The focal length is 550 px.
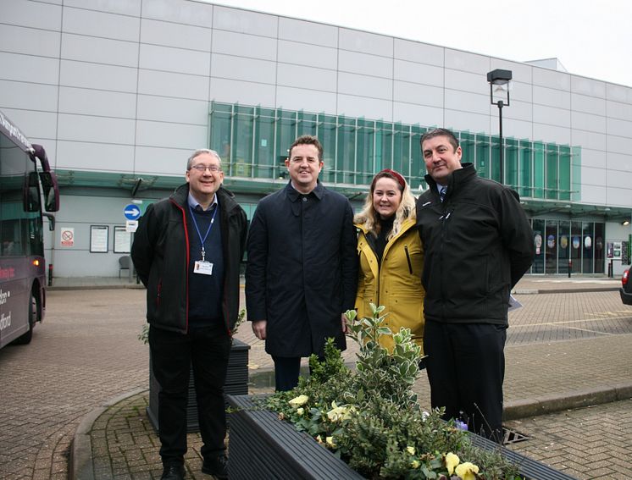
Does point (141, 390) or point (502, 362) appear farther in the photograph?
point (141, 390)

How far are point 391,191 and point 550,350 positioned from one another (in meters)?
5.99

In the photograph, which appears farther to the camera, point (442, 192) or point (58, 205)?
point (58, 205)

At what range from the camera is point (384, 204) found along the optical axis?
12.1ft

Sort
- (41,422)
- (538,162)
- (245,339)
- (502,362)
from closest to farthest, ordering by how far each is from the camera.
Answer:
1. (502,362)
2. (41,422)
3. (245,339)
4. (538,162)

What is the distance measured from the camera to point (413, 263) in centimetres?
354

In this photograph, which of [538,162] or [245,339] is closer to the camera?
[245,339]

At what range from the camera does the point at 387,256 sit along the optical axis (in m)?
3.59

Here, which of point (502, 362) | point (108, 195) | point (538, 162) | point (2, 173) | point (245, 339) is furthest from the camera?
point (538, 162)

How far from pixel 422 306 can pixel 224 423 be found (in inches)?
61.8

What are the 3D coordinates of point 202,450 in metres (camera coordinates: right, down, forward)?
(-0.77, 1.43, 3.77)

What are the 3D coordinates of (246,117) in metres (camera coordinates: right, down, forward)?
(-3.51, -6.25, 28.22)

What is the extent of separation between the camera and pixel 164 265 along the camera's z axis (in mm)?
3518

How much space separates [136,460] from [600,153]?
41304mm

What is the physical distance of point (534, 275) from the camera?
34.5 meters

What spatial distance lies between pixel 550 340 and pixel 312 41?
24.6m

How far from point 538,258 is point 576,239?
3.61 meters

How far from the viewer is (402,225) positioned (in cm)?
355

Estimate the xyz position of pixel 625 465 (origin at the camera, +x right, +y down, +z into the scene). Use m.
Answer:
(2.28, 1.66, 4.09)

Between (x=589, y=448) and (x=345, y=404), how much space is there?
2959 mm

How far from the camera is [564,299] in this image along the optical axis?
19.0 meters

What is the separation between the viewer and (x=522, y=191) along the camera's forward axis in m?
35.1

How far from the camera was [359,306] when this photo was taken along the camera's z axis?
12.3 feet
